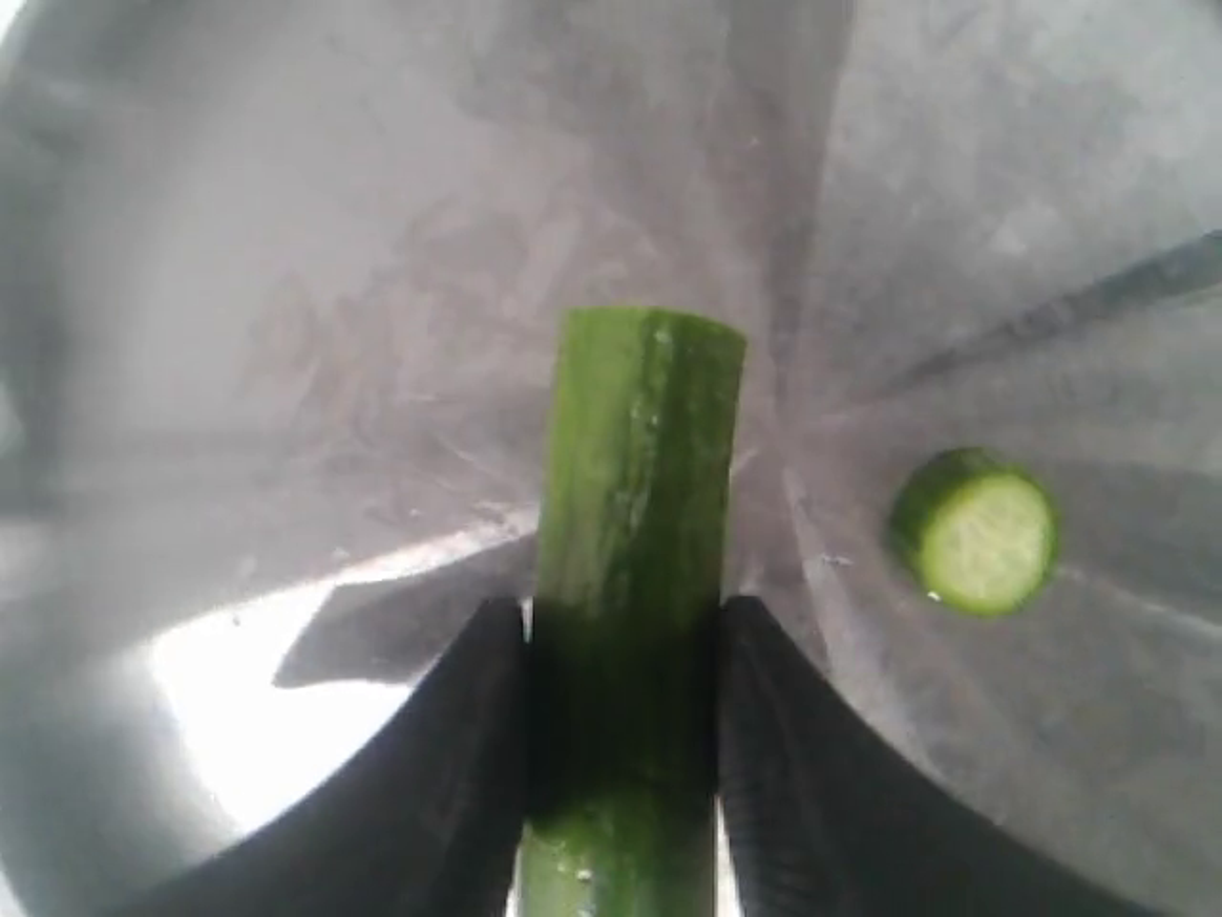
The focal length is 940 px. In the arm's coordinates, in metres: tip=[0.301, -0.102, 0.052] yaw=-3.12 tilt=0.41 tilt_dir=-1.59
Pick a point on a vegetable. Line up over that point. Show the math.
Vegetable: at (634, 537)
Going straight down, the gripper lands at: (621, 666)
Error right in the picture ≈ 0.001 m
Error up in the picture ≈ 0.017 m
Picture right, in the arm's axes = (cos(yaw), sin(yaw)) = (cos(-3.12), sin(-3.12)) = (-1.000, -0.022)
Picture up, in the arm's axes = (-sin(yaw), cos(yaw)) = (0.022, -1.000)
Move = error right × picture right + error up × picture up = 0.001 × (-1.000, -0.022) + 0.017 × (0.022, -1.000) = (-0.001, -0.017) m
Goal = tip + move = (0.301, -0.102) + (-0.001, -0.017) = (0.300, -0.119) m
Distance to move = √((-0.001)² + (-0.017)²) = 0.017 m
Lined up before the move (within 0.02 m)? 0.017 < 0.02, so yes
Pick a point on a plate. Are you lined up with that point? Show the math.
Plate: at (289, 287)
Going straight down, the gripper lands at: (621, 666)
Error right in the picture ≈ -0.054 m
Error up in the picture ≈ 0.054 m
Picture right, in the arm's axes = (cos(yaw), sin(yaw)) = (cos(-3.12), sin(-3.12)) = (-1.000, -0.022)
Picture up, in the arm's axes = (-sin(yaw), cos(yaw)) = (0.022, -1.000)
Move = error right × picture right + error up × picture up = -0.054 × (-1.000, -0.022) + 0.054 × (0.022, -1.000) = (0.055, -0.053) m
Goal = tip + move = (0.301, -0.102) + (0.055, -0.053) = (0.356, -0.155) m
Distance to move = √(0.055² + (-0.053)²) = 0.076 m
Lined up (within 0.02 m)? 0.076 ≥ 0.02, so no
